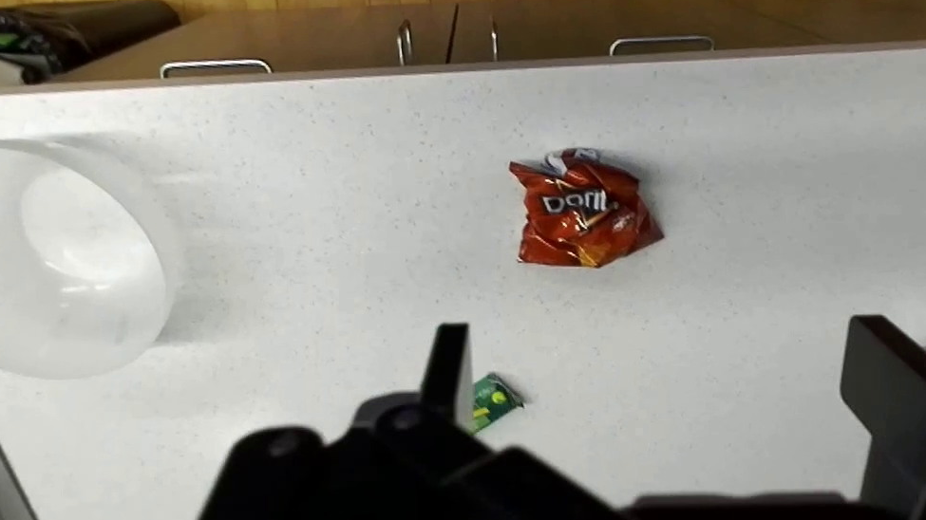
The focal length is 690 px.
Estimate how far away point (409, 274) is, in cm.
64.7
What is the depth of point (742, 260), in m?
0.66
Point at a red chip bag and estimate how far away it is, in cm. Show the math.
Pixel: (591, 225)
Endpoints: (526, 214), (642, 202)
Size in pixels = sqrt((642 - 526)^2 + (214 - 202)^2) = 117 px
Actual size: about 9.9 cm
Distance = focal length * actual size / size in pixels = 690 * 9.9 / 117 = 58.4 cm
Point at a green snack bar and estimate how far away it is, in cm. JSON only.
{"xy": [498, 400], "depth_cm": 69.5}
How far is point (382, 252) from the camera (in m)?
0.63
